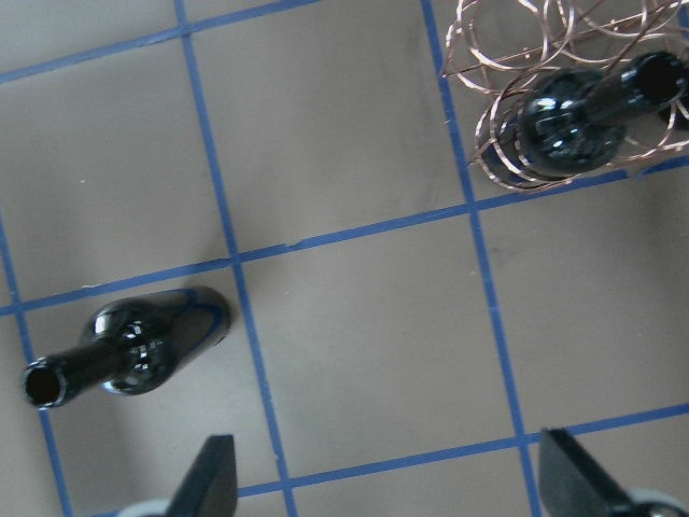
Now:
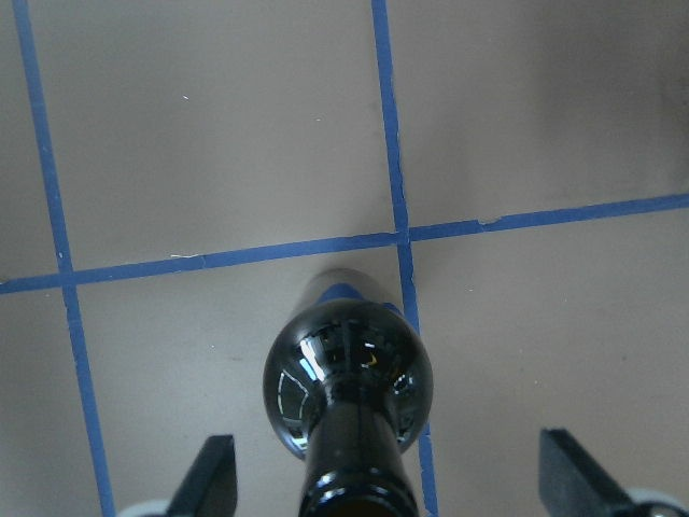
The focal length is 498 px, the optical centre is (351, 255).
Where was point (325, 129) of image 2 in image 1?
[175, 192]
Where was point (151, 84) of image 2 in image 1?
[60, 174]
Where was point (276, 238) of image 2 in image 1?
[150, 269]
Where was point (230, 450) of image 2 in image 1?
on the gripper
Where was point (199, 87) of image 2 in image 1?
[91, 173]
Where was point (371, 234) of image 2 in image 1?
[214, 260]
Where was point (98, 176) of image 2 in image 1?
[32, 238]
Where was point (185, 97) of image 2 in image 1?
[83, 180]
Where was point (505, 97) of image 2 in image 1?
[293, 158]
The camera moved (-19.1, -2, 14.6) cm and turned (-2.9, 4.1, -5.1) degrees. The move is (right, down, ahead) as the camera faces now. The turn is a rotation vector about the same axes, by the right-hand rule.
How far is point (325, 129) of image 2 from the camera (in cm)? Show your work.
Match in image 1: (175, 192)
Lens distortion: small
With the camera's turn undone = (175, 192) rotated by (2.9, -4.1, 5.1) degrees = (140, 146)
Parallax in x = 140 - 325 = -185 px
Pixels from centre = 140 - 351 = -211 px
Depth = (focal length × move right - pixels from centre × move ahead) / parallax = (498 × (-19.1) - (-211) × 14.6) / (-185) = (-9511.8 - (-3080.6)) / (-185) = -6431.2 / (-185) = 34.8 cm
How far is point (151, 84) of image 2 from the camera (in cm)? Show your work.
Match in image 1: (60, 174)
Lens distortion: small
With the camera's turn undone = (60, 174) rotated by (2.9, -4.1, 5.1) degrees = (17, 115)
Parallax in x = 17 - 151 = -134 px
Pixels from centre = 17 - 351 = -334 px
Depth = (focal length × move right - pixels from centre × move ahead) / parallax = (498 × (-19.1) - (-334) × 14.6) / (-134) = (-9511.8 - (-4876.4)) / (-134) = -4635.4 / (-134) = 34.6 cm
